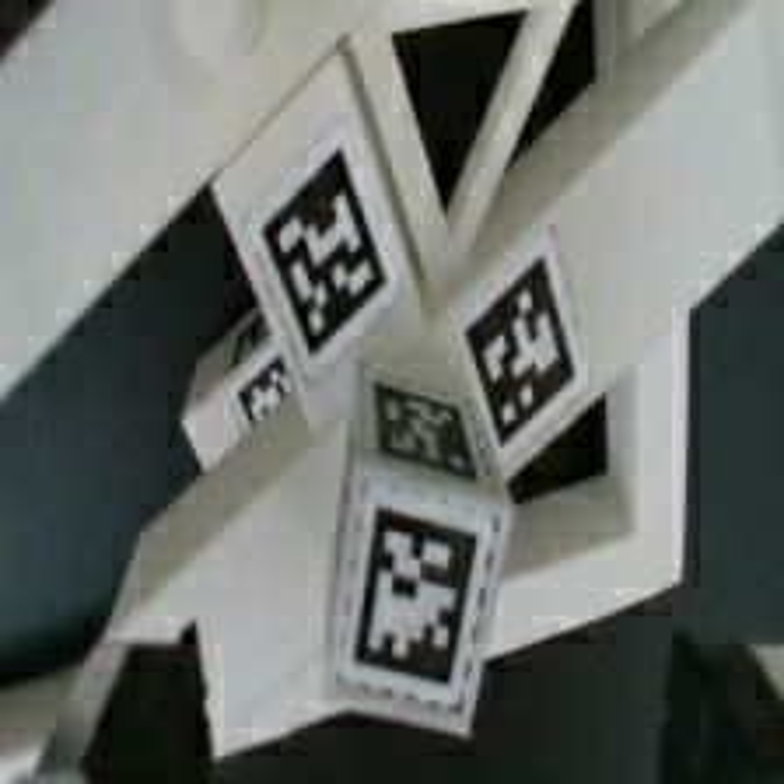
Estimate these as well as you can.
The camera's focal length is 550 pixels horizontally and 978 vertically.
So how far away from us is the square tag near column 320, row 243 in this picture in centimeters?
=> roughly 11.9 centimetres
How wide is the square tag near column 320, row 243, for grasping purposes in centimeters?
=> roughly 2.6 centimetres
